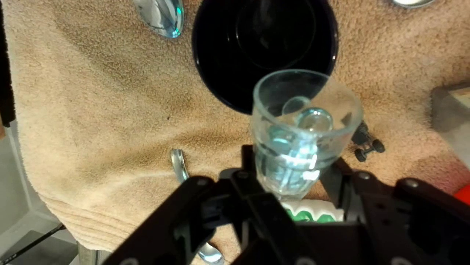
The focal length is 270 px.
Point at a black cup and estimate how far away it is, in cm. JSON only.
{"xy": [216, 55], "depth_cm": 19.1}
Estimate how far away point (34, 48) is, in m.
0.293
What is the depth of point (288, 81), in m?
0.153
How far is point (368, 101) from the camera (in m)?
0.238
